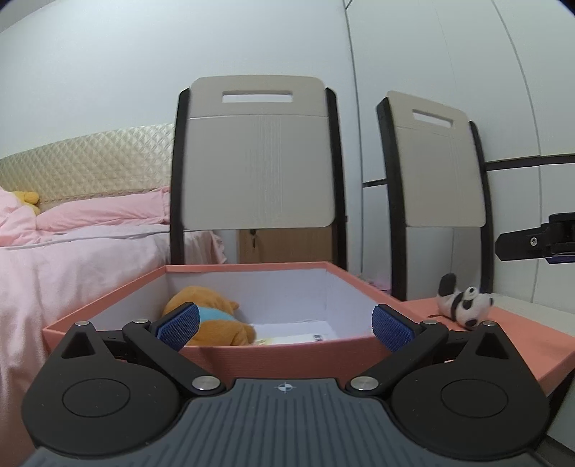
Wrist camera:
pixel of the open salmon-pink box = (x=287, y=354)
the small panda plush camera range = 31.9 centimeters.
